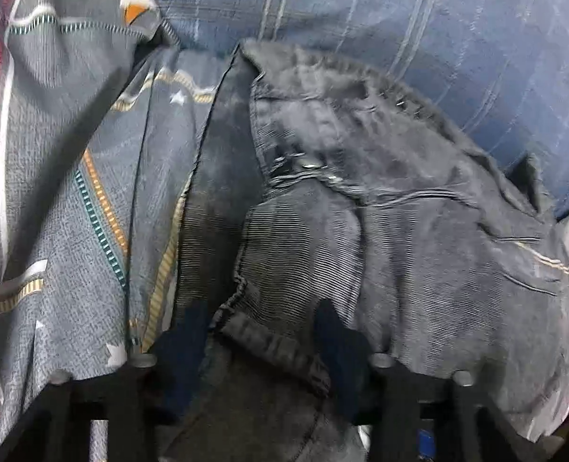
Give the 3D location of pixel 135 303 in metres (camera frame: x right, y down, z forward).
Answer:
(-0.075, 0.037, 0.132)

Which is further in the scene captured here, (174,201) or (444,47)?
(444,47)

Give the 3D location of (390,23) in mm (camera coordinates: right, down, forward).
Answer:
(123, -228, 249)

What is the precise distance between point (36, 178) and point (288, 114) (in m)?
0.181

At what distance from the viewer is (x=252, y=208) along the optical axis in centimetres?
17.1

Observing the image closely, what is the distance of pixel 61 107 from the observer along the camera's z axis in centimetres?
12.3

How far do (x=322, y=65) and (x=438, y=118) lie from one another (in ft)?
0.542

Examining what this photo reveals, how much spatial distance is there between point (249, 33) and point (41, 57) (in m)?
0.216

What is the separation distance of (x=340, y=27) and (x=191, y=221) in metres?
0.261

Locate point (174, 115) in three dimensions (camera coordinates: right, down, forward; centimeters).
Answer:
(-8.1, -8.6, 19.4)

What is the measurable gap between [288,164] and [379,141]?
0.095 metres

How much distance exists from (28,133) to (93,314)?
4.02 inches

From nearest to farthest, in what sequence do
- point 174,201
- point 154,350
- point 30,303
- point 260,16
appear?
point 154,350 → point 30,303 → point 174,201 → point 260,16

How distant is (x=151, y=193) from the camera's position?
160 millimetres

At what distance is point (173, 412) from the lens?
62mm

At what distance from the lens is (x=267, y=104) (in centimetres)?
21.9

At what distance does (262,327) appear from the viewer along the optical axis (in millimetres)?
127

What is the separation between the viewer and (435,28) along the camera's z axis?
248 millimetres

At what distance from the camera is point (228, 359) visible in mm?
120

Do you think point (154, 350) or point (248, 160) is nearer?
point (154, 350)

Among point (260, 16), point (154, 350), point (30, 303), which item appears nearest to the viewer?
point (154, 350)

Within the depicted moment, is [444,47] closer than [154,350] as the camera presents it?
No

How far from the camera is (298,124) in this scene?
0.695 ft
